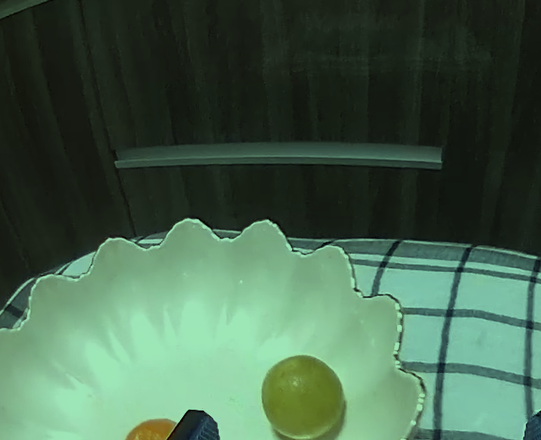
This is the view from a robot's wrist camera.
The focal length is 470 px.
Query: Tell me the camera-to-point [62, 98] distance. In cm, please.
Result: 79.9 centimeters
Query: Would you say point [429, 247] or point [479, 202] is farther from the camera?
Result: point [479, 202]
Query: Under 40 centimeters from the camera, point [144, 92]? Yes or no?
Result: no
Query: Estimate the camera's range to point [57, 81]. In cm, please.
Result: 78.1 centimeters
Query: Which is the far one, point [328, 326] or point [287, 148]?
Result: point [287, 148]
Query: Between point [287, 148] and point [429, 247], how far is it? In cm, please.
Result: 40.4 centimeters
